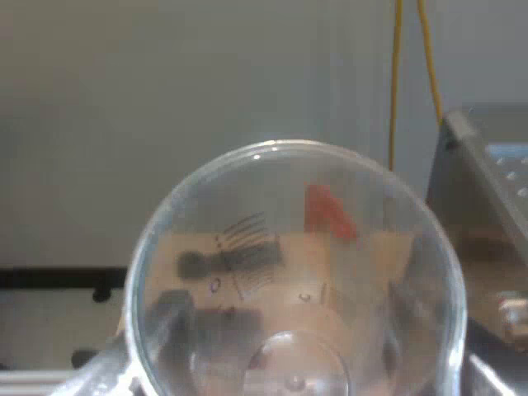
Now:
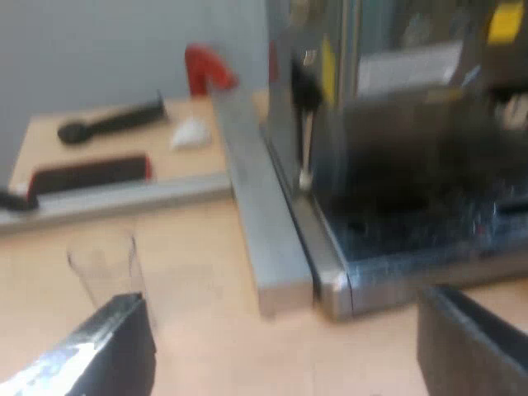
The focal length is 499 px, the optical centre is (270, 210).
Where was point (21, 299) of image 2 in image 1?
out of view
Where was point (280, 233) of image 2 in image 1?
out of view
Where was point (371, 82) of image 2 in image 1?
out of view
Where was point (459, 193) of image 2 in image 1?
out of view
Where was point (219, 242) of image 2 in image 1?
out of view
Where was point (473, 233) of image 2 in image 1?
out of view
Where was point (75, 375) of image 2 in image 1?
out of view
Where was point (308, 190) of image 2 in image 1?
out of view
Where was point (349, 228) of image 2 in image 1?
out of view
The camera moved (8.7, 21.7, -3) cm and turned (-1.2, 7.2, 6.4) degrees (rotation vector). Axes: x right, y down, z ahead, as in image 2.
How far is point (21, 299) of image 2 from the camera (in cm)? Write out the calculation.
Same point in image 1: out of view, so can't triangulate
Depth ~ 50.7 cm
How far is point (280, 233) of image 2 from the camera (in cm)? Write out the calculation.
Same point in image 1: out of view, so can't triangulate
Depth ~ 49.4 cm
